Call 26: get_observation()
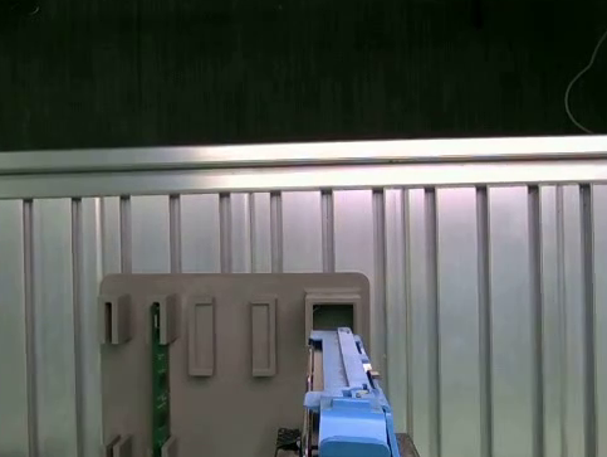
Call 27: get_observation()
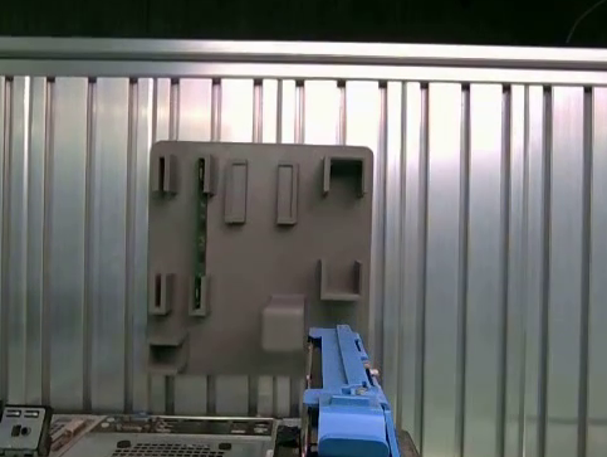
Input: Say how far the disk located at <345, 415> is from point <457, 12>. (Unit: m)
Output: 1.364
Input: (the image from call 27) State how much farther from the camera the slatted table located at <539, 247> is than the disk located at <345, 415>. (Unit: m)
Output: 0.343
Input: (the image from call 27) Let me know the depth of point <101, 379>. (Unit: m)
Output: 0.473
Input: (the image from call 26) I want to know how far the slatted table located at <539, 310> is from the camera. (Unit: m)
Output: 0.377
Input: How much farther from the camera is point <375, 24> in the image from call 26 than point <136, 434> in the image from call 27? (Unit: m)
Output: 0.776
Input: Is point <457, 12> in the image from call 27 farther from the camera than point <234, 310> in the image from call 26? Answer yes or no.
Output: yes
